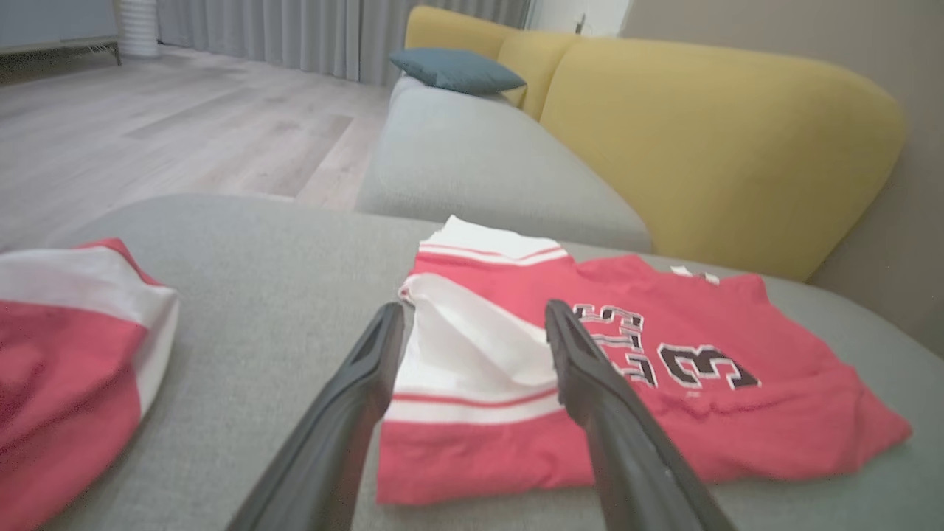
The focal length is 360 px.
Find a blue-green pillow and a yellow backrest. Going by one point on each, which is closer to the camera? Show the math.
Blue-green pillow: at (460, 71), depth ≈ 151.3 cm
Yellow backrest: at (742, 141), depth ≈ 58.2 cm
Compare the depths: 58.2 < 151.3
Answer: yellow backrest
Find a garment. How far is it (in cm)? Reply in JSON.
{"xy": [86, 310], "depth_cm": 16.6}
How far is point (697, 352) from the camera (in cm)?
30.0
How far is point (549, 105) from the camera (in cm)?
144.7
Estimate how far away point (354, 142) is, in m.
1.77
